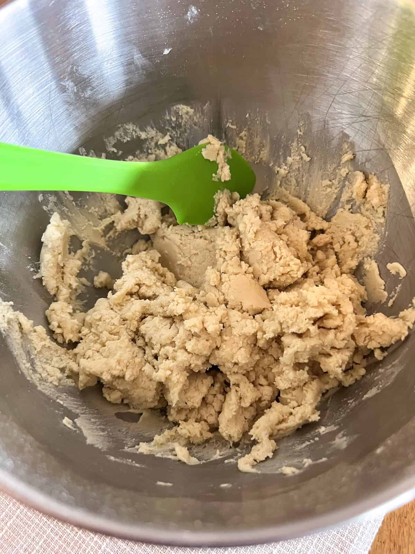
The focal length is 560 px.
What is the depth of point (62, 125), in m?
0.38
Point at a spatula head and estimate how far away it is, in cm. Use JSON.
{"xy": [203, 184], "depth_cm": 39.0}
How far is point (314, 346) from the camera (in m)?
0.33
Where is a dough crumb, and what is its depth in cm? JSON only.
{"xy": [217, 157], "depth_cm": 38.5}
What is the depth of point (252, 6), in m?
0.36
